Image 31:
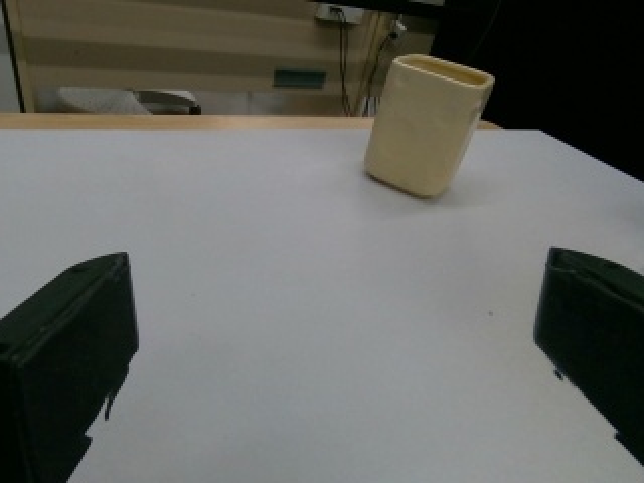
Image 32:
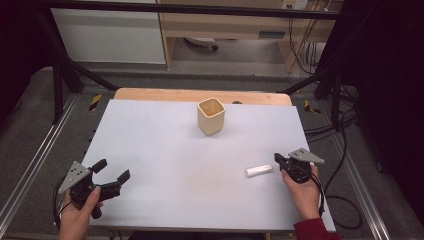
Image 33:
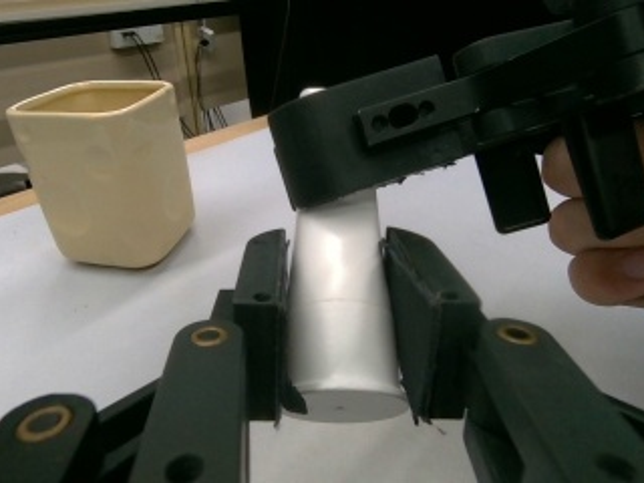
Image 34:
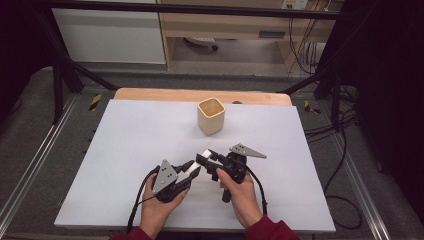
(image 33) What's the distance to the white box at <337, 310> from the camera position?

The white box at <337, 310> is at a depth of 7.9 cm.

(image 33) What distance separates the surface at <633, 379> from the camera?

The distance between the lens and the surface at <633, 379> is 22.1 cm.

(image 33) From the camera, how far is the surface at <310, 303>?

The depth of the surface at <310, 303> is 8.1 cm.

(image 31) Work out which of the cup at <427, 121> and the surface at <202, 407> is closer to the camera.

The cup at <427, 121> and the surface at <202, 407> differ in depth, and the closer of them is the surface at <202, 407>.

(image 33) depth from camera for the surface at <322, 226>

From the lens, the surface at <322, 226> is about 9.0 cm away.

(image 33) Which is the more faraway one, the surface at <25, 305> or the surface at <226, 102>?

Of the pair the surface at <25, 305> and the surface at <226, 102>, the one farther out is the surface at <226, 102>.

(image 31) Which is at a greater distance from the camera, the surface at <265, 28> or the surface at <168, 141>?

When the surface at <265, 28> and the surface at <168, 141> are compared by camera distance, the farther is the surface at <265, 28>.

